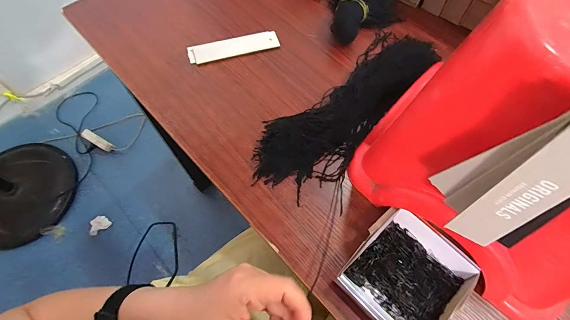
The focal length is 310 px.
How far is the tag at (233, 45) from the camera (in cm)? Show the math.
Edge pixels: (187, 56), (277, 38)
Real size ≈ 13.8 cm
Apparent size = sqrt((277 - 187)^2 + (56 - 38)^2) = 92 px
Depth = focal length * real size / apparent size = 310 * 13.8 / 92 = 46.5 cm
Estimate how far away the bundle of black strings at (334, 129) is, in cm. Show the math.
Edge pixels: (253, 184), (433, 47)
Real size ≈ 29.9 cm
Apparent size = sqrt((433 - 253)^2 + (184 - 47)^2) = 226 px
Depth = focal length * real size / apparent size = 310 * 29.9 / 226 = 41.0 cm
